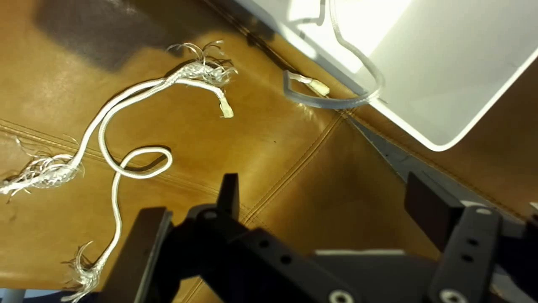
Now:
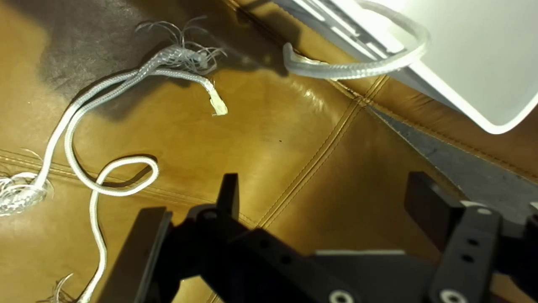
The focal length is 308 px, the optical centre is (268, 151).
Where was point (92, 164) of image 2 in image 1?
[118, 151]
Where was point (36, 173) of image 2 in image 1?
[72, 155]
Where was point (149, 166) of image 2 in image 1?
[165, 156]
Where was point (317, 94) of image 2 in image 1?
[309, 105]
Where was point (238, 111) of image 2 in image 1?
[242, 115]
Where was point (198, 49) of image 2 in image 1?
[215, 66]
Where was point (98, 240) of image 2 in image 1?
[116, 214]
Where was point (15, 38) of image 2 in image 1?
[71, 49]
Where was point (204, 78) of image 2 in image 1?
[217, 88]
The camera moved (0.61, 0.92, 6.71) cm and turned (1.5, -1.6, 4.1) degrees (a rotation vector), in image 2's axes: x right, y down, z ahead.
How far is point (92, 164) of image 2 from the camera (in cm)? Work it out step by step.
Same point in image 1: (118, 151)
Lens distortion: small
Without the rotation = (118, 151) rotated by (-1.5, 1.6, -4.1) degrees = (129, 169)
Parallax in x = 129 − 92 = 37 px
Pixels from centre = 129 − 268 = -139 px
Depth = (focal length × move right − pixels from centre × move ahead) ÷ parallax = (308 × 0.61 − (-139) × 6.71) ÷ 37 = (187.88 − (-932.69)) ÷ 37 = 1120.57 ÷ 37 = 30.3 cm
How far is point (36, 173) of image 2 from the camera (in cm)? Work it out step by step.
Same point in image 1: (72, 155)
Lens distortion: small
Without the rotation = (72, 155) rotated by (-1.5, 1.6, -4.1) degrees = (85, 176)
Parallax in x = 85 − 36 = 49 px
Pixels from centre = 85 − 268 = -183 px
Depth = (focal length × move right − pixels from centre × move ahead) ÷ parallax = (308 × 0.61 − (-183) × 6.71) ÷ 49 = (187.88 − (-1227.93)) ÷ 49 = 1415.81 ÷ 49 = 28.9 cm
